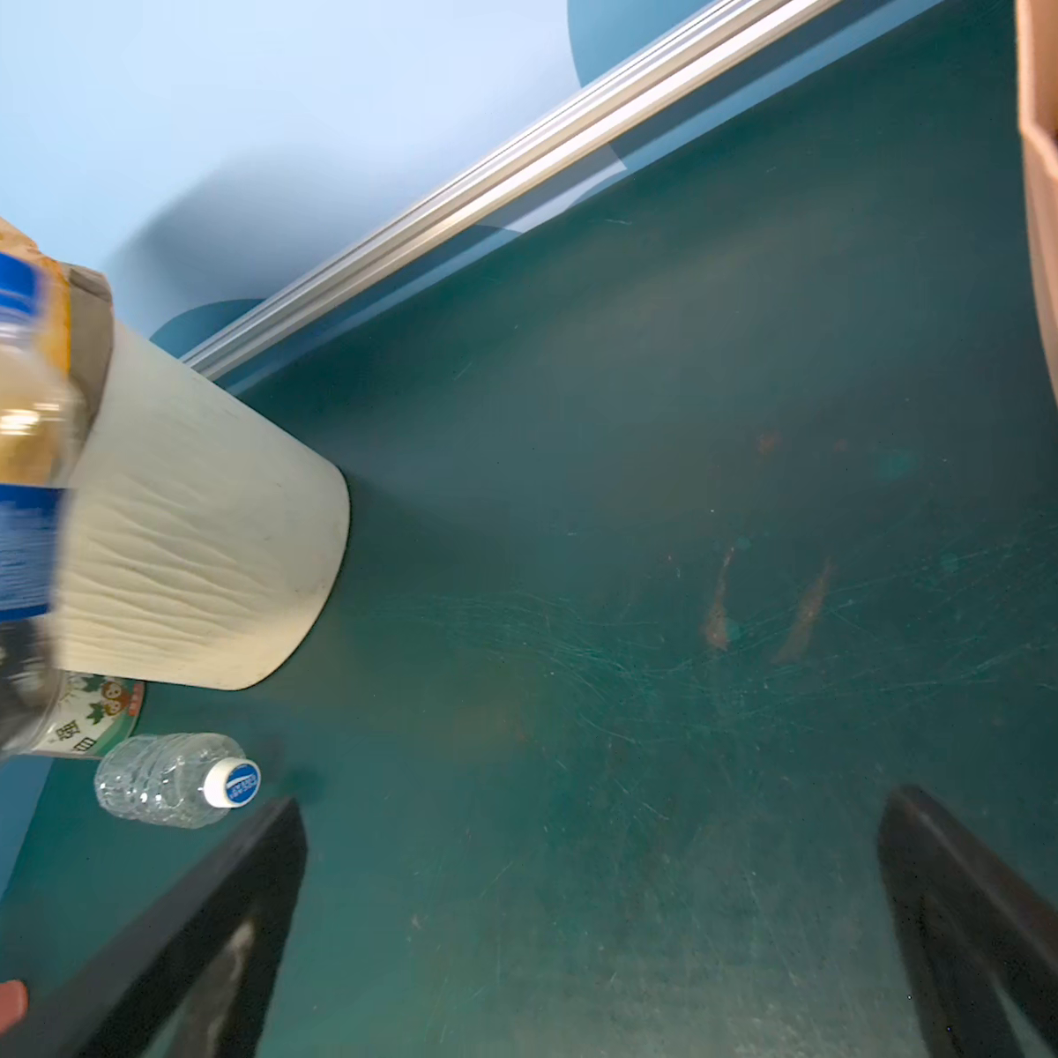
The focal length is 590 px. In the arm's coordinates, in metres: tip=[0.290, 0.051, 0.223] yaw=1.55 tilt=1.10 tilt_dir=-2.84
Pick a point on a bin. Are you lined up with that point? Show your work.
Bin: pixel (197, 550)
Spot straight below the gripper: (841, 872)
Offset right in the image ≈ -0.374 m
Offset up in the image ≈ 0.182 m
Image right, in the arm's axes = (cos(yaw), sin(yaw)) = (cos(1.55), sin(1.55)) = (0.021, 1.000)
Image up, in the arm's axes = (-sin(yaw), cos(yaw)) = (-1.000, 0.021)
Move = offset right × image right + offset up × image up = -0.374 × (0.021, 1.000) + 0.182 × (-1.000, 0.021) = (-0.190, -0.370) m
Goal = tip + move = (0.290, 0.051) + (-0.190, -0.370) = (0.100, -0.319) m
Distance to move = √((-0.190)² + (-0.370)²) = 0.416 m
Lined up (within 0.02 m)? 0.416 ≥ 0.02, so no
